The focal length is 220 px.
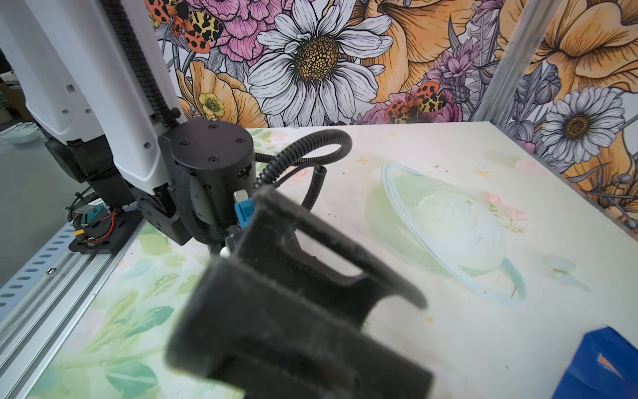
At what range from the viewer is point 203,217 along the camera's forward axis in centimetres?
18.5

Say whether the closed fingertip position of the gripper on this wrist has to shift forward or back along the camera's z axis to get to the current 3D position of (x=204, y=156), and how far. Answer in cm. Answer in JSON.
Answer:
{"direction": "forward", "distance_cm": 6.5}

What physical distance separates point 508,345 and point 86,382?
413 mm

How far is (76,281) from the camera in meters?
0.289

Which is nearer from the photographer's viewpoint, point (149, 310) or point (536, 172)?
point (149, 310)

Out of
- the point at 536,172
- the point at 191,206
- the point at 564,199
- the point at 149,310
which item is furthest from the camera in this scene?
the point at 536,172

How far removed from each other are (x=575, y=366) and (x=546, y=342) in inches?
1.69

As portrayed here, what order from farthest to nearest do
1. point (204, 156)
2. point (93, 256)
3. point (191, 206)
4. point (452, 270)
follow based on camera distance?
point (93, 256) > point (452, 270) > point (191, 206) > point (204, 156)

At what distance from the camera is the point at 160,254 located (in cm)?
31.0

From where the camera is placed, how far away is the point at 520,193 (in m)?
0.377

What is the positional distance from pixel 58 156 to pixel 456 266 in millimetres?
513

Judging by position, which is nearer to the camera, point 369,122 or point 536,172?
point 536,172

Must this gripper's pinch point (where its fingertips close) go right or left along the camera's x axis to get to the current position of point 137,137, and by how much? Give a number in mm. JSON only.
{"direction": "left", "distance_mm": 138}

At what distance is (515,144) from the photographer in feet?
1.552

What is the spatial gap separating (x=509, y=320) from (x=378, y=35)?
524 mm

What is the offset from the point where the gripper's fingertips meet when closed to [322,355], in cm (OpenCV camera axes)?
(0.2, -1.8, -4.1)

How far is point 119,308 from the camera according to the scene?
10.31 inches

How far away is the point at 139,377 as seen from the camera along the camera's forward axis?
0.214 m

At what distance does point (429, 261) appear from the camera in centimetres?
29.2

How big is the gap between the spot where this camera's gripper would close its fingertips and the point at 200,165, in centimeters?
12.5

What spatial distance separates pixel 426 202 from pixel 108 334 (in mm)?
450

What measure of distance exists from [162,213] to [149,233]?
15.6 cm

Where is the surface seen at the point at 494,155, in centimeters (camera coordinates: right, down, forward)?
(36.8, -10.1, 45.4)

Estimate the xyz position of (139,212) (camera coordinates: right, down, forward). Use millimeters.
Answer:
(-283, 5, 363)

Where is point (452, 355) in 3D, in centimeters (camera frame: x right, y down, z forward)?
(13.6, 13.3, 21.7)

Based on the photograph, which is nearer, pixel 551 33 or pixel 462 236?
pixel 462 236

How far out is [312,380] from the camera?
0.183ft
